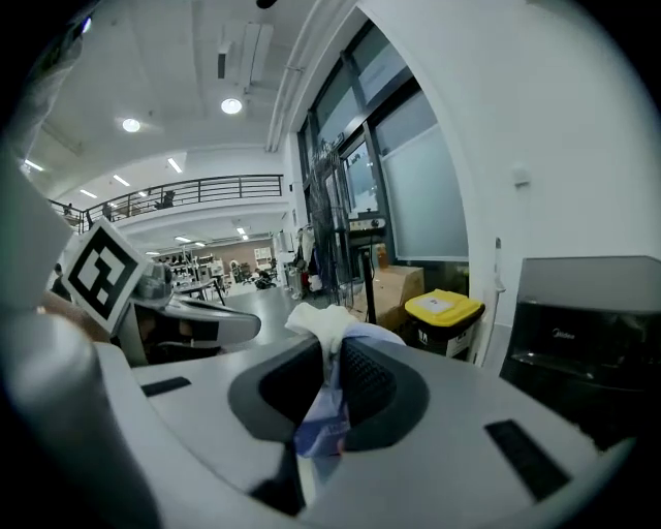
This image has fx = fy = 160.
the camera and the surface at (471, 330) more than 0.4 m apart?
yep
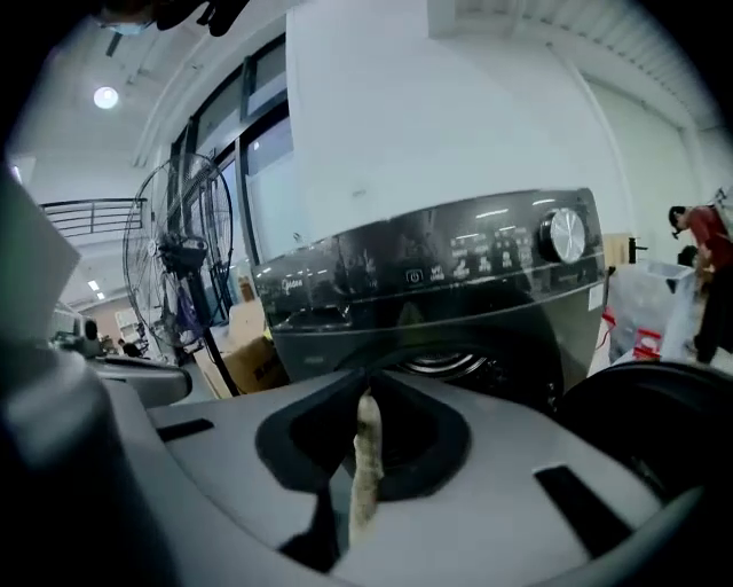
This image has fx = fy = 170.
the camera and the surface at (417, 362) more than 0.4 m apart?
nope
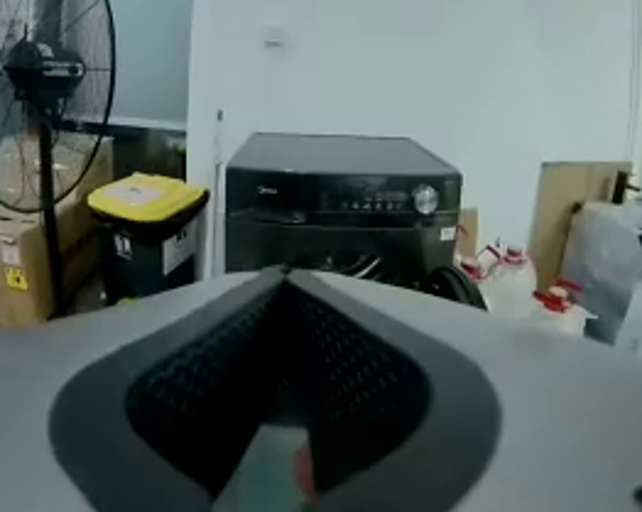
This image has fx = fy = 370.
the camera and the surface at (584, 33) more than 1 m apart?
yep
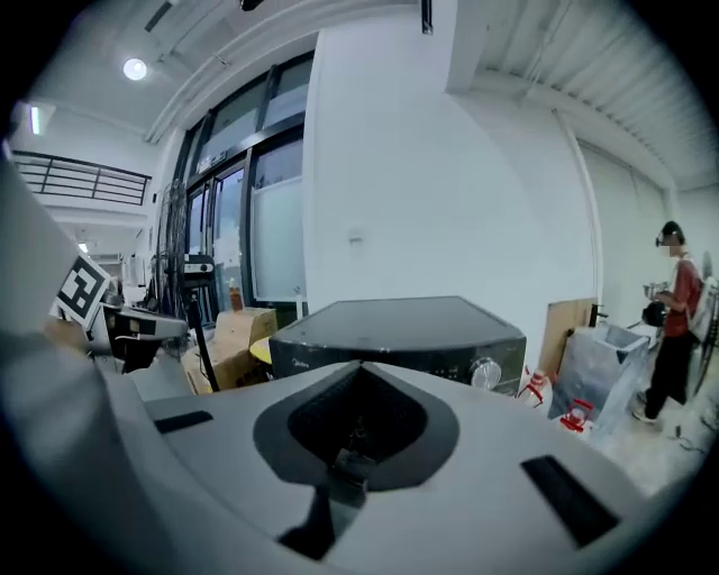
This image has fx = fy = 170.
the camera and the surface at (284, 284) more than 1 m apart?
yep
